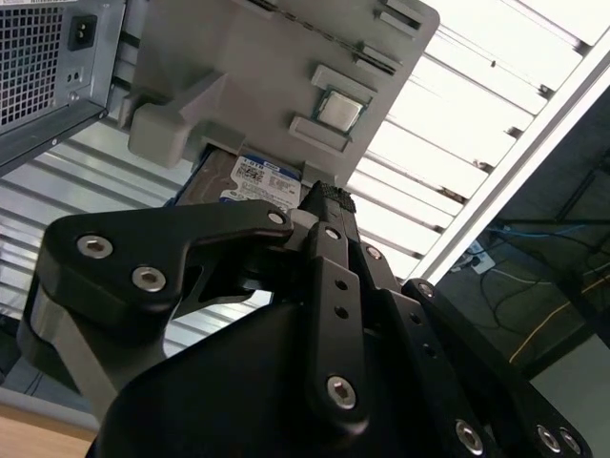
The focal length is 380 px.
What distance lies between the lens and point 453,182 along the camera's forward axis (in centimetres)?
38.0

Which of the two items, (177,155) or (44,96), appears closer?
(177,155)

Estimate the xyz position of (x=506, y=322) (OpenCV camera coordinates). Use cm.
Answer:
(86.8, 41.0, 160.2)

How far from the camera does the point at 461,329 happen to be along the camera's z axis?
10.9cm

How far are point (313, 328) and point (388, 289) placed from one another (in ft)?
0.120

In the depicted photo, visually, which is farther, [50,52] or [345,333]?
[50,52]

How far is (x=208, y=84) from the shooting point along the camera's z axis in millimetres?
292

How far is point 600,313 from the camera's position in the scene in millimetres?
1274

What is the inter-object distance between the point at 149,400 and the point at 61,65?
1.004ft

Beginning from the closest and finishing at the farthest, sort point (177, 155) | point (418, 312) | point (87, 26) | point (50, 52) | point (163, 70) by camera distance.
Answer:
1. point (418, 312)
2. point (177, 155)
3. point (50, 52)
4. point (87, 26)
5. point (163, 70)

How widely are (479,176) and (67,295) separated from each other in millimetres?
382

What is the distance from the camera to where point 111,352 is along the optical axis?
0.068m

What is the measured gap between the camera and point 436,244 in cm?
42.0

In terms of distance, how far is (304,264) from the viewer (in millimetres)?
112

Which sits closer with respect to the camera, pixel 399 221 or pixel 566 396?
pixel 399 221

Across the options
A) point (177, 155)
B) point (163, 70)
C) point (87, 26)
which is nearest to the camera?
point (177, 155)

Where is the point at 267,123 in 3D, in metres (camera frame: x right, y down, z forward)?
(-0.033, -0.094, 0.347)

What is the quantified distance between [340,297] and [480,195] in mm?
344

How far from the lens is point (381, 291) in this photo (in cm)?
10.7

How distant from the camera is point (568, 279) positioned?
141.8cm

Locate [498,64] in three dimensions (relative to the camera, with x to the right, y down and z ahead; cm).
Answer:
(16.8, -13.9, 32.2)

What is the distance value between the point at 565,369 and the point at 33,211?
2005mm

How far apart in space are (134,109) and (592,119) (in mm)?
1333
